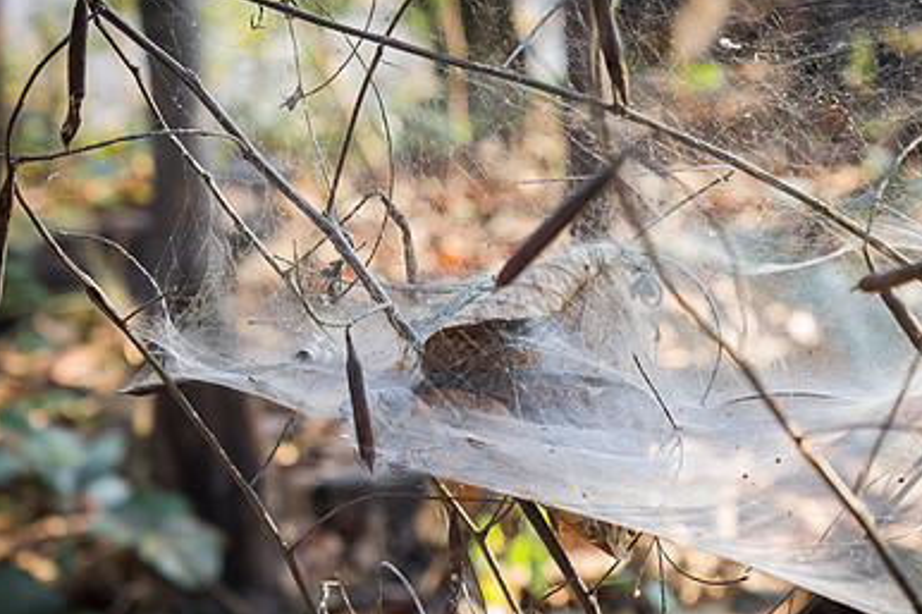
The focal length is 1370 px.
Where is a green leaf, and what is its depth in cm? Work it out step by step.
Pixel: (163, 538)
Edge pixels: (103, 512), (220, 567)
Span in pixels = sqrt((220 - 103)^2 + (567 - 512)^2) = 129 px
True span ≈ 7.3 cm
Distance from the camera = focal length * true span / span in pixels = 1370 * 7.3 / 129 = 77.5 cm
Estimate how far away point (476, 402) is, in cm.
41.6
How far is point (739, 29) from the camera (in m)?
0.480
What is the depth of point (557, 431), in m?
0.426
